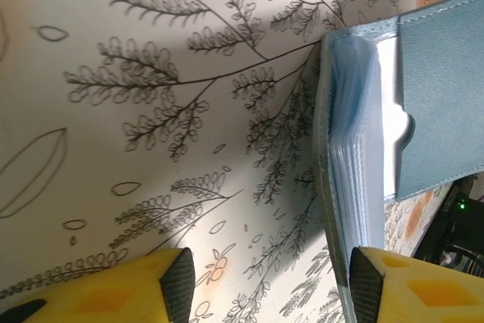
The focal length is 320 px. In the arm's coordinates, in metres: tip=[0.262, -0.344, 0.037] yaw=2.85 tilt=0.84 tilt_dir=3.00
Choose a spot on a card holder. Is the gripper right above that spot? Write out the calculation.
Card holder: pixel (448, 87)
Where the gripper would land: (222, 233)
Gap right in the picture: about 0.101 m
Gap up in the picture: about 0.039 m
Picture right, in the arm's axes = (cos(yaw), sin(yaw)) = (cos(2.85), sin(2.85)) = (-0.958, 0.287)
Picture up, in the arm's axes = (-sin(yaw), cos(yaw)) = (-0.287, -0.958)
Move = gap right * picture right + gap up * picture up = 0.101 * (-0.958, 0.287) + 0.039 * (-0.287, -0.958) = (-0.108, -0.008) m
Target = tip + move = (0.262, -0.344) + (-0.108, -0.008) = (0.154, -0.352) m
Length of the move = sqrt((-0.108)^2 + (-0.008)^2) = 0.108 m
Lined up (within 0.02 m)? 0.108 >= 0.02, so no
